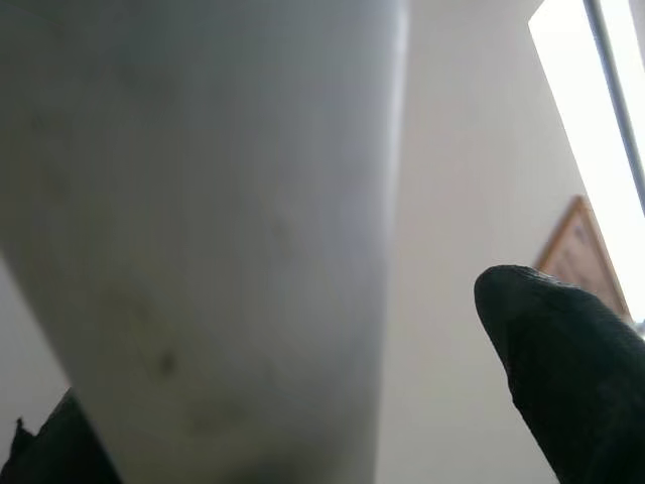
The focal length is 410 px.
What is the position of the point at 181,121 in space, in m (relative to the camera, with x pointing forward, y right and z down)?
(0.051, -0.018, -0.015)

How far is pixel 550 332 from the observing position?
67 mm

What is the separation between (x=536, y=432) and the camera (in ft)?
0.228

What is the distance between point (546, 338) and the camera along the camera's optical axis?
0.068m

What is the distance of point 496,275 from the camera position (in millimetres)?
89

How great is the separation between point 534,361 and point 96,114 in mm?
75

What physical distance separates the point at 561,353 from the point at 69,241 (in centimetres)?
7.3

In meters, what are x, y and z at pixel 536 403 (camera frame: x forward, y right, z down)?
(0.068, 0.035, 0.027)

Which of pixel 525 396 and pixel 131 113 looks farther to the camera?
pixel 525 396

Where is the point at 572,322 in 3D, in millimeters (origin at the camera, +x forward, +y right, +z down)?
(66, 40, 13)

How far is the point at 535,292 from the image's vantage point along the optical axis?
0.075 meters

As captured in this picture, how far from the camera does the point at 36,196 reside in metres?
0.052

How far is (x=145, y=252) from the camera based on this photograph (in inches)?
1.99

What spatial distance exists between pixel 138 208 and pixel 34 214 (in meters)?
0.014

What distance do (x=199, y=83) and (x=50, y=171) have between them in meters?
0.021

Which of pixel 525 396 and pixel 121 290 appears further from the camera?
pixel 525 396

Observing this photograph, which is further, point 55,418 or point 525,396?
point 525,396

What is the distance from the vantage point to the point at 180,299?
0.051 meters

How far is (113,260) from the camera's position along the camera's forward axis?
51 mm

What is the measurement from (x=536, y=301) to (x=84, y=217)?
72mm

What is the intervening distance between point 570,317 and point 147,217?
0.215 ft
